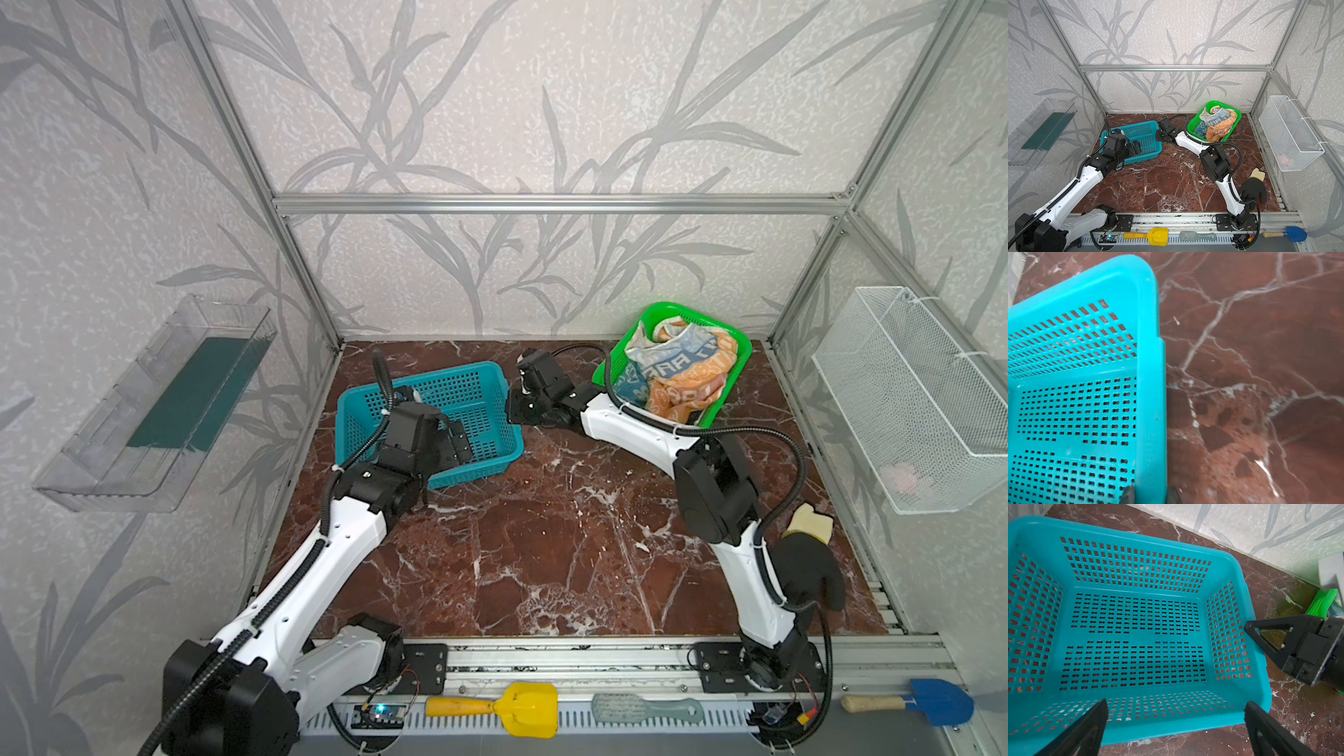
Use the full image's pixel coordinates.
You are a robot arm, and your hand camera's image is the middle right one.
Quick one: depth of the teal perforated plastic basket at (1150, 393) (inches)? Approximately 3.7 in
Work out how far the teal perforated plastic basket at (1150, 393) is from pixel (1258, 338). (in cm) Approximately 13.9 cm
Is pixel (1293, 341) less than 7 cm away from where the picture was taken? No
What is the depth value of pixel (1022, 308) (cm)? Approximately 14.5 cm
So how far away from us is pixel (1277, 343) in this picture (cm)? Approximately 18.6 cm
